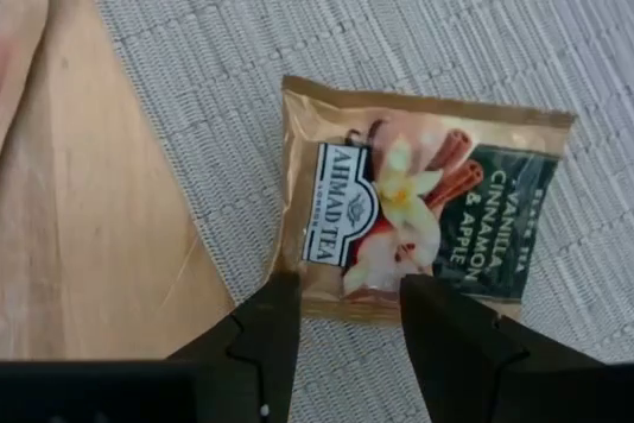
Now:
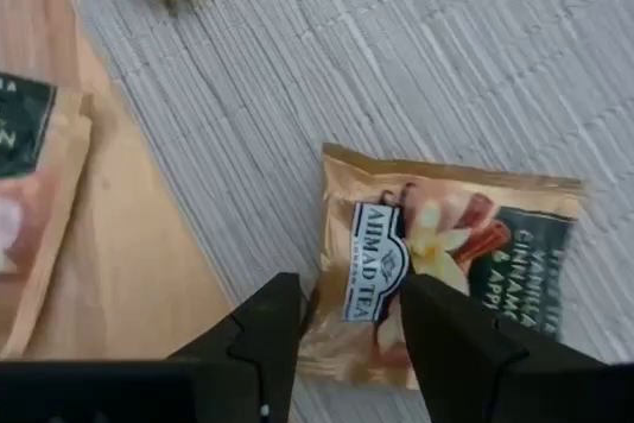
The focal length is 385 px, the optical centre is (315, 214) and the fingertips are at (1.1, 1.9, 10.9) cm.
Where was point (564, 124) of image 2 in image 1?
[538, 49]
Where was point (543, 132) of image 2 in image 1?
[517, 55]
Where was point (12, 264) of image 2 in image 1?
out of view
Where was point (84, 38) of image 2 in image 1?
out of view
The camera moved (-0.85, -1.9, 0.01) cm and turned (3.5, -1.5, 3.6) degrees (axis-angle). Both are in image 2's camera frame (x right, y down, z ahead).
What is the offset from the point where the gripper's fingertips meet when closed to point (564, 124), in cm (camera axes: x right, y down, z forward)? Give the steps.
Same point in image 1: (538, 49)
Lens distortion: small
With the camera's turn undone = (538, 49) rotated by (-3.5, 1.5, -3.6) degrees = (536, 60)
Disparity in y = 60 - 124 = -64 px
Pixels from centre = 60 - 214 = -154 px
Depth = (focal length * move down - pixels from centre * move ahead) / disparity = (385 * (-1.9) - (-154) * 0.01) / (-64) = (-731.5 - (-1.54)) / (-64) = -729.96 / (-64) = 11.4 cm
Right of the camera = (x - centre x) * depth / focal length = (564 - 315) * 11.4 / 385 = 7.4 cm
Down from the camera = (y - centre y) * depth / focal length = (124 - 214) * 11.4 / 385 = -2.7 cm
Offset = (right, down, depth) - fingertips = (7.4, -2.7, 11.4) - (1.1, 1.9, 10.9) = (6.3, -4.6, 0.5) cm
If I closed now, would that point be between the fingertips? no
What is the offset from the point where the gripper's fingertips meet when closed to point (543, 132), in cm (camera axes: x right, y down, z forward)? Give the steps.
Same point in image 1: (517, 55)
Lens distortion: small
With the camera's turn undone = (517, 55) rotated by (-3.5, 1.5, -3.6) degrees = (515, 67)
Disparity in y = 67 - 132 = -65 px
Pixels from centre = 67 - 214 = -147 px
Depth = (focal length * move down - pixels from centre * move ahead) / disparity = (385 * (-1.9) - (-147) * 0.01) / (-65) = (-731.5 - (-1.47)) / (-65) = -730.03 / (-65) = 11.2 cm
Right of the camera = (x - centre x) * depth / focal length = (543 - 315) * 11.2 / 385 = 6.6 cm
Down from the camera = (y - centre y) * depth / focal length = (132 - 214) * 11.2 / 385 = -2.4 cm
Offset = (right, down, depth) - fingertips = (6.6, -2.4, 11.2) - (1.1, 1.9, 10.9) = (5.5, -4.3, 0.3) cm
If I closed now, would that point be between the fingertips? no
